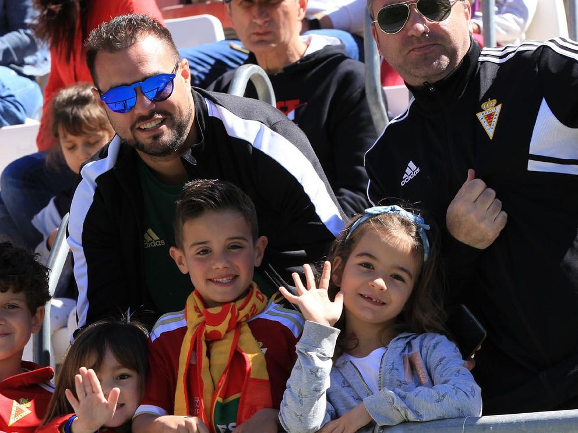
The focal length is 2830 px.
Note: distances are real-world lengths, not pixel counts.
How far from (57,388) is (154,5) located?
4.37 meters

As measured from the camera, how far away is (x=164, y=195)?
23.1 ft

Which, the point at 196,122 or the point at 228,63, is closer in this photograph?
the point at 196,122

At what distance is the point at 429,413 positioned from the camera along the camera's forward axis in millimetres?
5421

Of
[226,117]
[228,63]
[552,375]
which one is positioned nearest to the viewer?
[552,375]

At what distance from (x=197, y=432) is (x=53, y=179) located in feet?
14.9

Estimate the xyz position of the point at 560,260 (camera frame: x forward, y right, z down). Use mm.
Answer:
(5890, 564, 91)

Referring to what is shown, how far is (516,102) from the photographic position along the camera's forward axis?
20.0ft

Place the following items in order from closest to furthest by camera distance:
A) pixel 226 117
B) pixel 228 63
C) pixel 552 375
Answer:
pixel 552 375 → pixel 226 117 → pixel 228 63

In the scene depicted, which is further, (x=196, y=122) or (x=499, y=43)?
(x=499, y=43)

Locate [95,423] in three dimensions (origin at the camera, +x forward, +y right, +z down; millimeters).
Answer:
(5675, -388, 416)

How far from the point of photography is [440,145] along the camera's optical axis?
20.7 ft

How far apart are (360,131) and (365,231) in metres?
2.69

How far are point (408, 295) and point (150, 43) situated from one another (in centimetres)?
125

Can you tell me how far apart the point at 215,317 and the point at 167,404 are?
0.72 ft

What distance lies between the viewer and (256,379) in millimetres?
6052

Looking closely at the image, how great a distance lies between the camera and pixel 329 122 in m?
8.85

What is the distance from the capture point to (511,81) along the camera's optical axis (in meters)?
6.14

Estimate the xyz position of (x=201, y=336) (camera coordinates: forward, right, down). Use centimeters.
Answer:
(626, -19, 26)

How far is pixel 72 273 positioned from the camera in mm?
9574

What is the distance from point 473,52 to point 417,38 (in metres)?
0.14

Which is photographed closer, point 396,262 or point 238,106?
point 396,262

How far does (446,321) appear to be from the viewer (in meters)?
6.09
